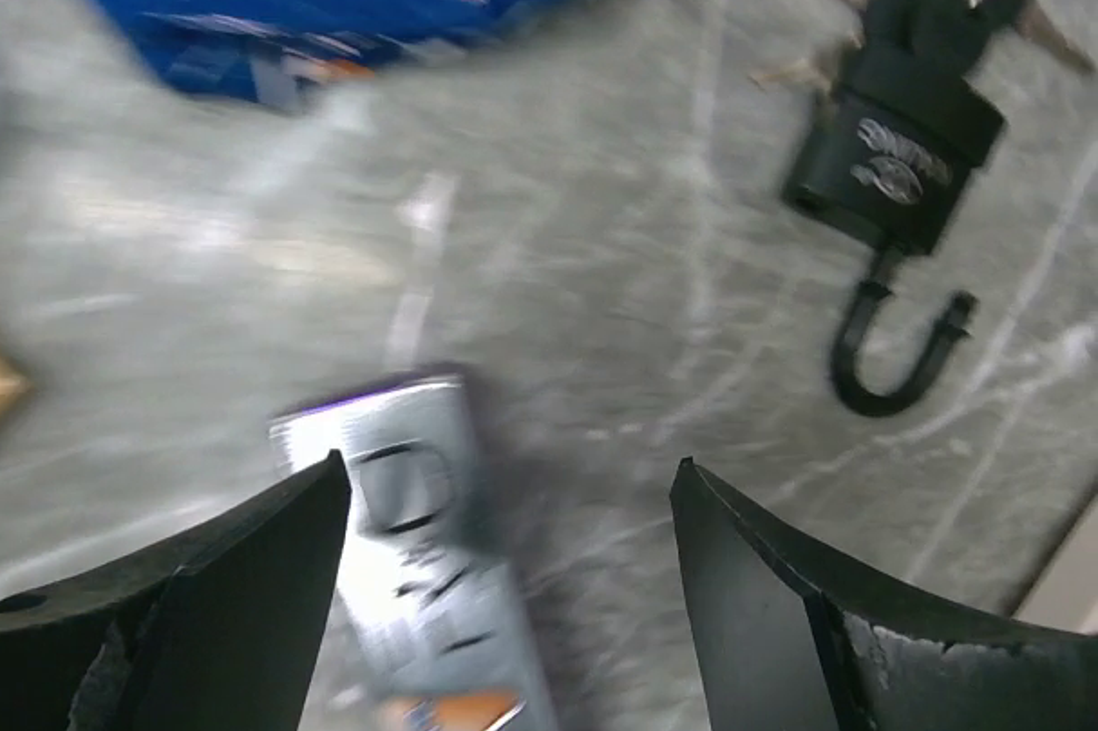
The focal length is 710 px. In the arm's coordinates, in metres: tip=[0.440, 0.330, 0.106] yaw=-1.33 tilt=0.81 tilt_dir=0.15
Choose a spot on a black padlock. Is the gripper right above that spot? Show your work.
Black padlock: pixel (903, 131)
Where the gripper would land: (495, 427)
Offset right in the picture ≈ 0.122 m
Offset up in the picture ≈ 0.091 m
Picture right, in the arm's axes = (cos(yaw), sin(yaw)) = (cos(-1.33), sin(-1.33)) = (0.238, -0.971)
Picture up, in the arm's axes = (-sin(yaw), cos(yaw)) = (0.971, 0.238)
Move = offset right × picture right + offset up × picture up = 0.122 × (0.238, -0.971) + 0.091 × (0.971, 0.238) = (0.117, -0.097) m
Goal = tip + move = (0.440, 0.330) + (0.117, -0.097) = (0.557, 0.233) m
Length of the move = √(0.117² + (-0.097)²) = 0.152 m
Lined up (within 0.02 m)? 0.152 ≥ 0.02, so no
